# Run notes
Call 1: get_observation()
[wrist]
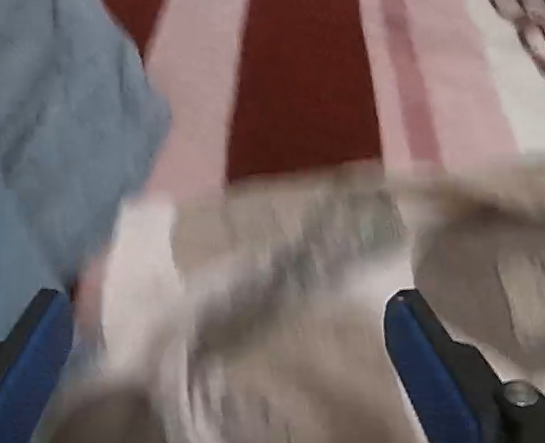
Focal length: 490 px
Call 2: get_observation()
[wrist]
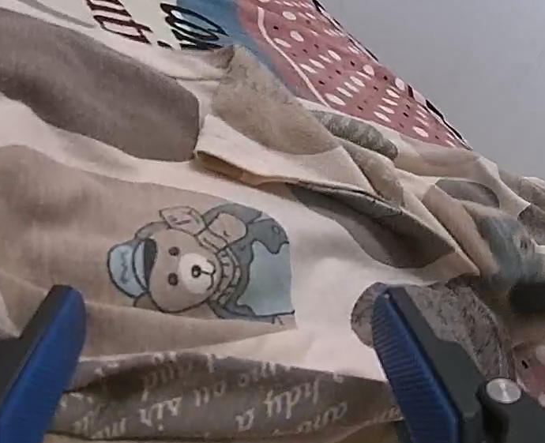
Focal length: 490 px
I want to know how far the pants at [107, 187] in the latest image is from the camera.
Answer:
Approx. 0.144 metres.
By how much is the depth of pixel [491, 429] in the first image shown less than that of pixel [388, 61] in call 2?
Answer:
2.134 metres.
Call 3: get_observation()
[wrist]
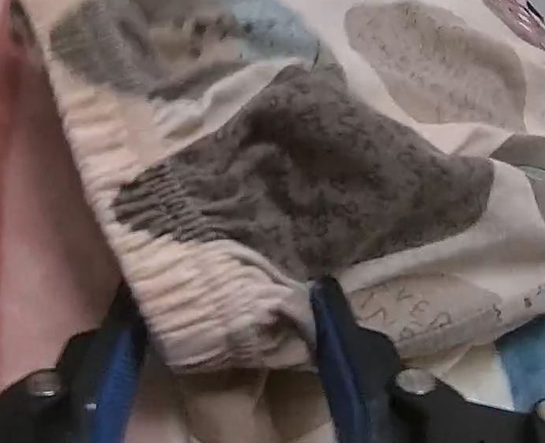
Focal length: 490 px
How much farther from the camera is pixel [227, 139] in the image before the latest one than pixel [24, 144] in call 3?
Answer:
0.048 metres.
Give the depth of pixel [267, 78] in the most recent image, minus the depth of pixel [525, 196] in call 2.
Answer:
-0.290 metres.
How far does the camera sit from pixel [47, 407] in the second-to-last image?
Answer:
Approx. 0.086 metres.
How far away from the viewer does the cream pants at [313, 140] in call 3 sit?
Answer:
Approx. 0.117 metres.
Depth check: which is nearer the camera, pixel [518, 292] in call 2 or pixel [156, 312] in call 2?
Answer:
Pixel [156, 312] in call 2.
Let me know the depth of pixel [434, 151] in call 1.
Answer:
Approx. 0.228 metres.
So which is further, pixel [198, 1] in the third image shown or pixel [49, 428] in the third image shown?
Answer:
Pixel [198, 1] in the third image shown.
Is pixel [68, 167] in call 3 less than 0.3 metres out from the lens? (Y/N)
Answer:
Y.
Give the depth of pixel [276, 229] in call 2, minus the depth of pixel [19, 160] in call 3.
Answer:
0.029 metres.
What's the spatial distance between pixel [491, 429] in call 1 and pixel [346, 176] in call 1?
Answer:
Approx. 0.164 metres.
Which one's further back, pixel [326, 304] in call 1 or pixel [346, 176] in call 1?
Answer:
Pixel [346, 176] in call 1.
